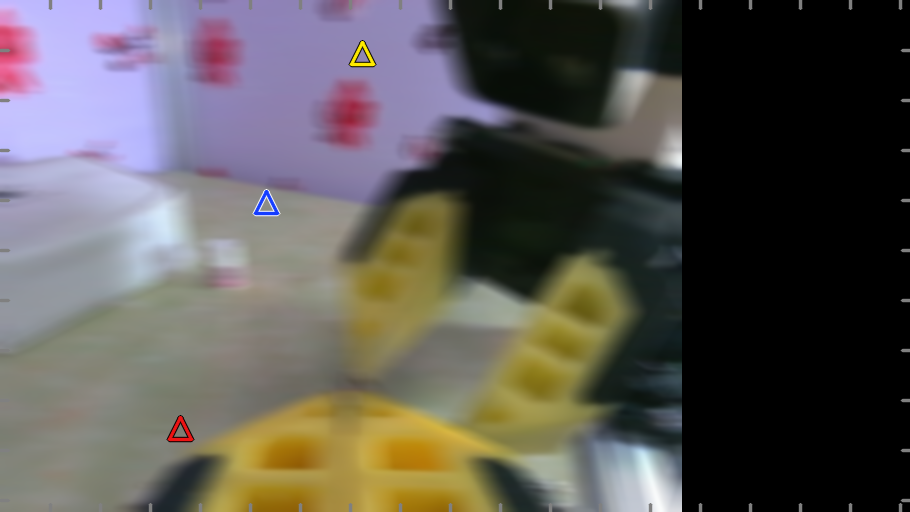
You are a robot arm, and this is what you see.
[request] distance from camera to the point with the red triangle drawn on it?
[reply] About 29.4cm
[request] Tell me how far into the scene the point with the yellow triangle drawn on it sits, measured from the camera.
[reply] About 67.0cm
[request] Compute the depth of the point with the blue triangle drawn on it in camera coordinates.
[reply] About 70.3cm
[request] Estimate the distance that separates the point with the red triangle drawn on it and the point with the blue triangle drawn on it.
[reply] About 46.0cm
